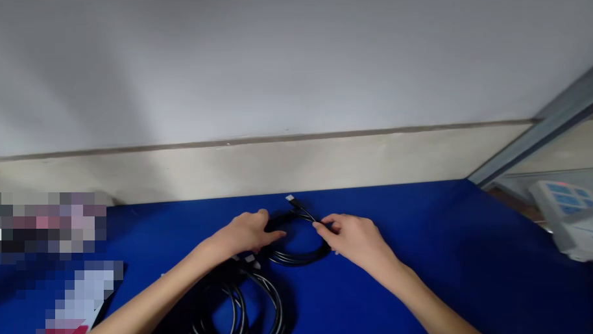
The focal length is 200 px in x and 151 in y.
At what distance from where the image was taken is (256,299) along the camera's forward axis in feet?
0.90

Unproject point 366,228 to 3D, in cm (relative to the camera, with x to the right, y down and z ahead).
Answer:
(10.4, 12.5, 33.0)

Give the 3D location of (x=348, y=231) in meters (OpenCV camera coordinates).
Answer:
(0.079, 0.135, 0.330)

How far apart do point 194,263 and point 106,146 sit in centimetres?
31.4

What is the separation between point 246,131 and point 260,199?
19.8 cm

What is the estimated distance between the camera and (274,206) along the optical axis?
0.42 metres

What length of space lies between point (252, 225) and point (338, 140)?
0.26 m

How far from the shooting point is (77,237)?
0.950 feet

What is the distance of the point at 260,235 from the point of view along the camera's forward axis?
288mm

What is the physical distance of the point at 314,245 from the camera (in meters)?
0.39

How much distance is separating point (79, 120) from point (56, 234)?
280mm

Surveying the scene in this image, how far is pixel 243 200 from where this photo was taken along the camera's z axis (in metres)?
0.43

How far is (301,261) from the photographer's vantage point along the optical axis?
1.132 ft

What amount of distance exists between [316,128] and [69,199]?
49.0 cm

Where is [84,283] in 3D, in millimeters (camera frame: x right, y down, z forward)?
(-366, 269, 259)

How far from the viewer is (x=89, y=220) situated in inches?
11.96

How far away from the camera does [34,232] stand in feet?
0.84

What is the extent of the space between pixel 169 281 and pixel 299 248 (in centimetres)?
24.1
